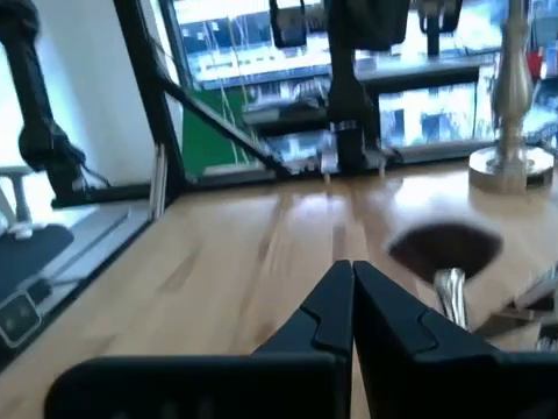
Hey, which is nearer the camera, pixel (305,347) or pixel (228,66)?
Pixel (305,347).
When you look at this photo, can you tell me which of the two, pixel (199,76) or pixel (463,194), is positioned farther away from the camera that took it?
Pixel (199,76).
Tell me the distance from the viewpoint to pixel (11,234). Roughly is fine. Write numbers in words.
One hundred sixty-seven centimetres.
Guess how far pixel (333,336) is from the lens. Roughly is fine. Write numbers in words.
Six centimetres.
